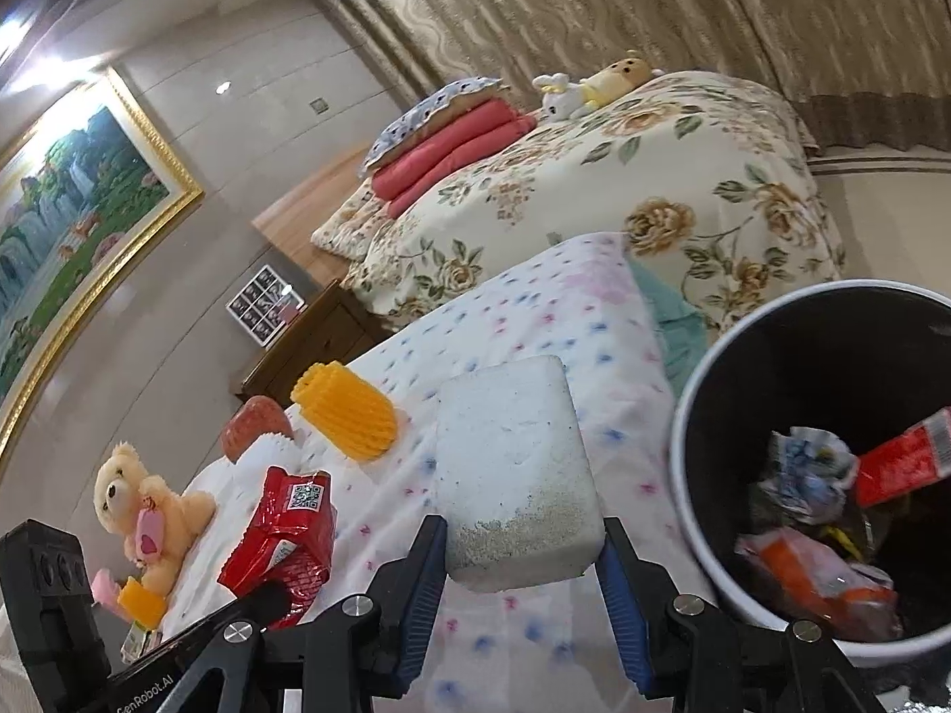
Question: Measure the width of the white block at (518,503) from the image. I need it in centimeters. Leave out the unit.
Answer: 4.6

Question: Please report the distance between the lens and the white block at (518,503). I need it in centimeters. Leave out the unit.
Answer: 11.5

